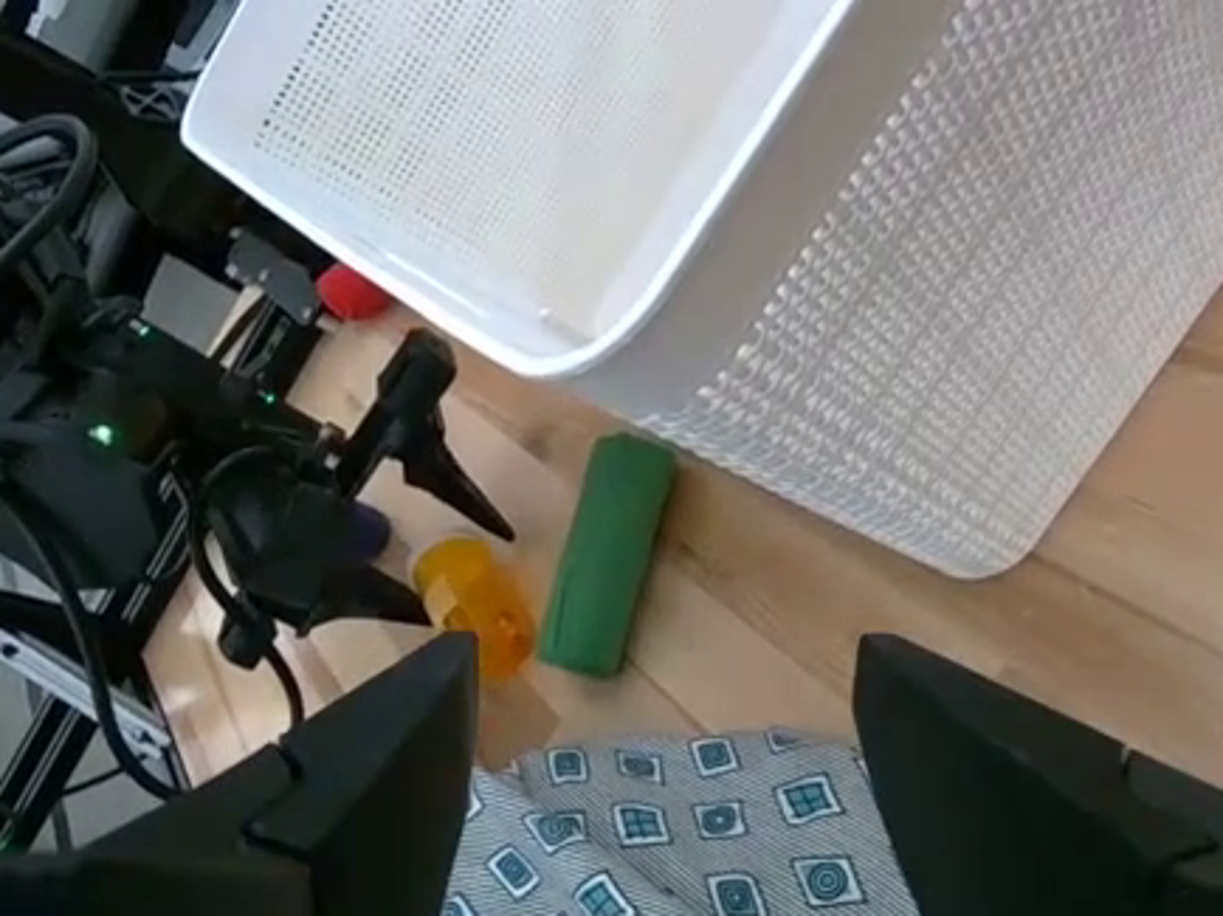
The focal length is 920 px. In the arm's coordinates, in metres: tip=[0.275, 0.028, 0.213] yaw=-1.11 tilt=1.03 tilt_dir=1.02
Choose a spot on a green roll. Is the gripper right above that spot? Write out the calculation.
Green roll: at (610, 548)
Going straight down, the gripper lands at: (1146, 838)
Gap right in the image ≈ -0.171 m
Gap up in the image ≈ 0.131 m
Image right, in the arm's axes = (cos(yaw), sin(yaw)) = (cos(-1.11), sin(-1.11)) = (0.445, -0.896)
Image up, in the arm's axes = (-sin(yaw), cos(yaw)) = (0.896, 0.445)
Move = gap right * image right + gap up * image up = -0.171 * (0.445, -0.896) + 0.131 * (0.896, 0.445) = (0.041, 0.212) m
Goal = tip + move = (0.275, 0.028) + (0.041, 0.212) = (0.316, 0.240) m
Distance to move = sqrt(0.041^2 + 0.212^2) = 0.216 m
Lined up (within 0.02 m)? 0.216 >= 0.02, so no
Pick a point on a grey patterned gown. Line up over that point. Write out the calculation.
Grey patterned gown: at (677, 886)
Going straight down, the gripper lands at: (1146, 838)
Gap right in the image ≈ -0.120 m
Gap up in the image ≈ -0.011 m
Image right, in the arm's axes = (cos(yaw), sin(yaw)) = (cos(-1.11), sin(-1.11)) = (0.445, -0.896)
Image up, in the arm's axes = (-sin(yaw), cos(yaw)) = (0.896, 0.445)
Move = gap right * image right + gap up * image up = -0.120 * (0.445, -0.896) + (-0.011) * (0.896, 0.445) = (-0.063, 0.103) m
Goal = tip + move = (0.275, 0.028) + (-0.063, 0.103) = (0.212, 0.131) m
Distance to move = sqrt((-0.063)^2 + 0.103^2) = 0.121 m
Lined up before the move (within 0.02 m)? 0.121 >= 0.02, so no
